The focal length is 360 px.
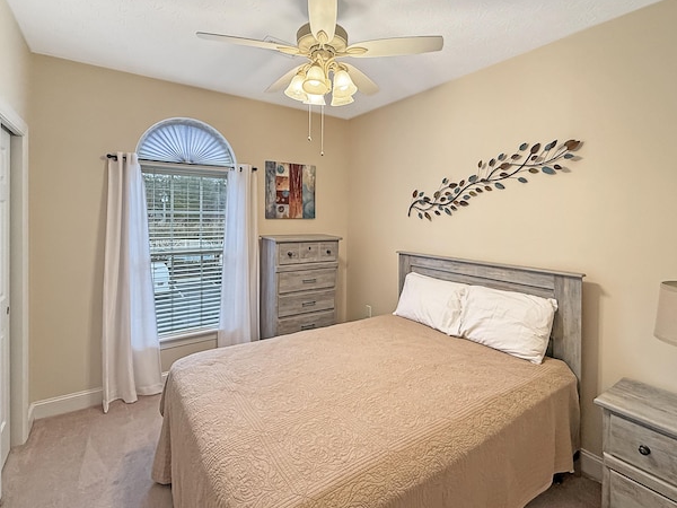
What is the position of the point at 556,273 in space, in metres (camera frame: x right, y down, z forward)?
(1.37, 0.12, 2.23)

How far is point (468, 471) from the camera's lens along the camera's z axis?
1.39 m

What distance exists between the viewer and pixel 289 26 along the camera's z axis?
7.14ft

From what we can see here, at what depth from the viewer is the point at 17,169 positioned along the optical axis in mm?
2389

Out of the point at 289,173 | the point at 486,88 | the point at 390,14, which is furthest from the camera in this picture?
the point at 289,173

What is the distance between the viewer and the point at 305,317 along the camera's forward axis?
348cm

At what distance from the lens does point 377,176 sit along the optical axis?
3832mm

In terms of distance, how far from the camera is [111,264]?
2907mm

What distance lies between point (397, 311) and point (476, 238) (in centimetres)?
88

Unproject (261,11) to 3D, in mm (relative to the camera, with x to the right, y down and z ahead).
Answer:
(-429, -1348, 2012)

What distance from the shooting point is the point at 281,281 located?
3.35 m

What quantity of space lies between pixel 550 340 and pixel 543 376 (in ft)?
1.38

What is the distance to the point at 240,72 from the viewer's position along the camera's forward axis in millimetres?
2896

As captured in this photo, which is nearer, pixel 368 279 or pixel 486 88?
pixel 486 88

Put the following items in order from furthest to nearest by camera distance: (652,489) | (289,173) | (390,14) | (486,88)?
(289,173) → (486,88) → (390,14) → (652,489)

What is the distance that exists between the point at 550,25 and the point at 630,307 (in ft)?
5.65

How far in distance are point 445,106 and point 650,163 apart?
1.56 meters

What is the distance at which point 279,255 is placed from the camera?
3332 mm

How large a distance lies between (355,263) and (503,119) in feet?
7.10

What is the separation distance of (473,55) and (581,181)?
1143 mm

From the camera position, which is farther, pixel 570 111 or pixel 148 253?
pixel 148 253

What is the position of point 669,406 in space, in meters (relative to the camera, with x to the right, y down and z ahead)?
(1.61, 0.74, 1.72)
